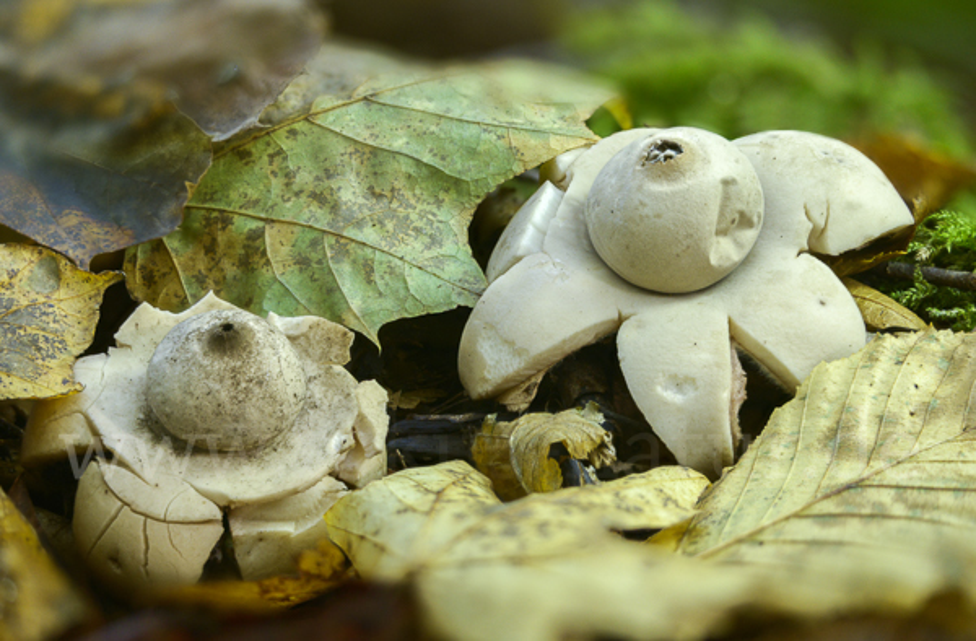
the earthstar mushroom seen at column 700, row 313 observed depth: 14.7 cm
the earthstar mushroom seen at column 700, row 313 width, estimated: 6.8 cm
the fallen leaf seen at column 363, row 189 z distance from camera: 16.0 cm
